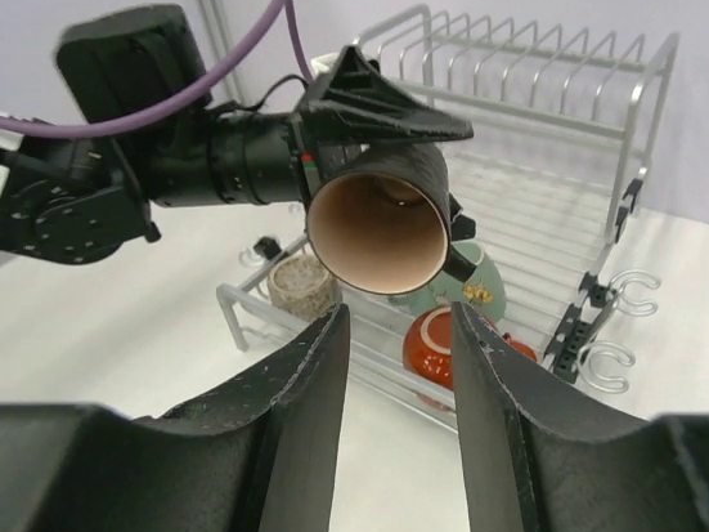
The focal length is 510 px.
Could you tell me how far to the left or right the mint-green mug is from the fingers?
It comes to 70 mm to the right.
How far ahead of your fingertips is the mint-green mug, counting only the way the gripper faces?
Approximately 180 mm.
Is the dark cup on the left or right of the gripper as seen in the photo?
Pretty sure it's left.
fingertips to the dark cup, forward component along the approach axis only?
Roughly 96 mm ahead of the tips.
